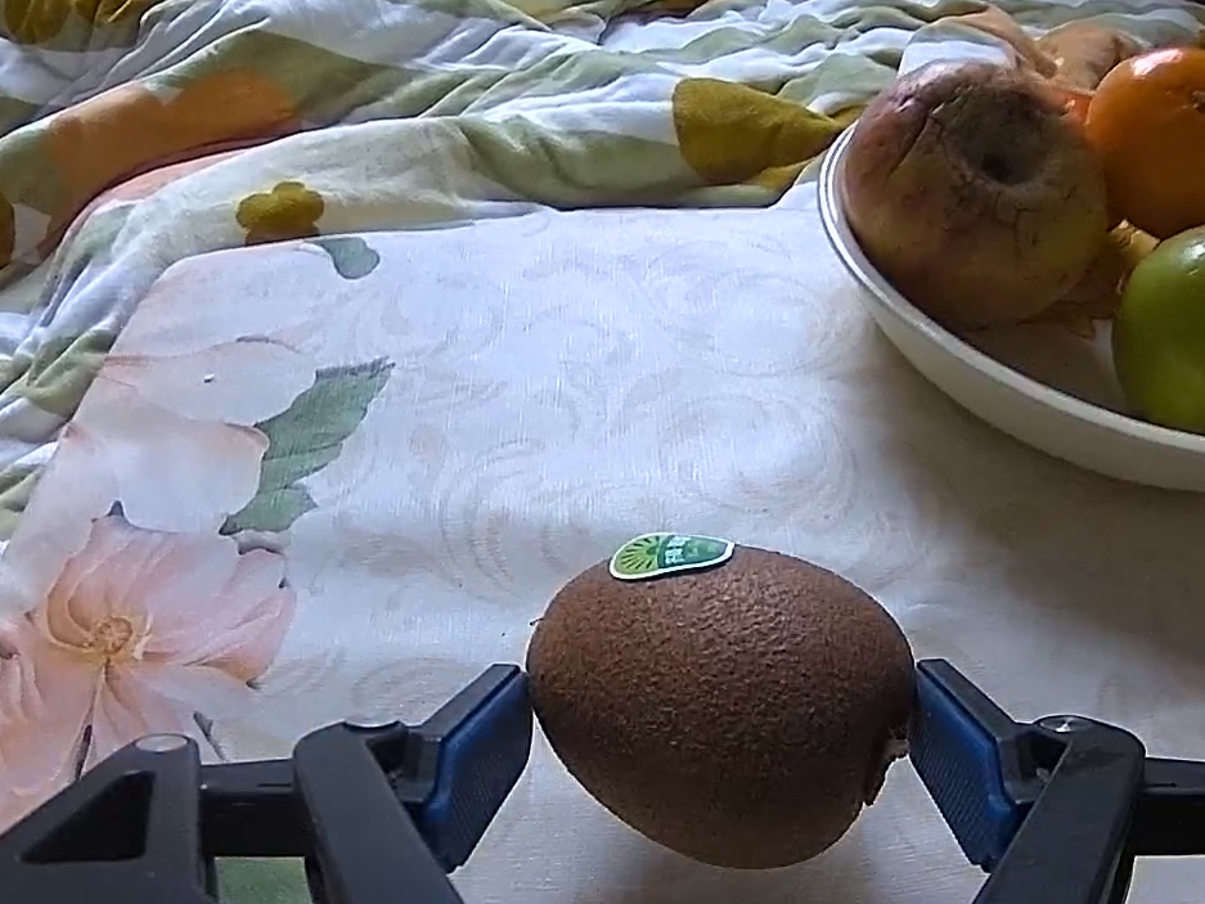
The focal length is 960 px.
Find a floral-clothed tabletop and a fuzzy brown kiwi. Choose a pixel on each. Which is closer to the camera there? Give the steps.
Floral-clothed tabletop: at (592, 391), depth ≈ 25.4 cm
Fuzzy brown kiwi: at (720, 706), depth ≈ 12.2 cm
Depths: 12.2 < 25.4
Closer: fuzzy brown kiwi
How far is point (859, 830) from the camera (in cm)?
16.9
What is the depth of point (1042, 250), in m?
0.223
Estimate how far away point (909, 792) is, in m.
0.173
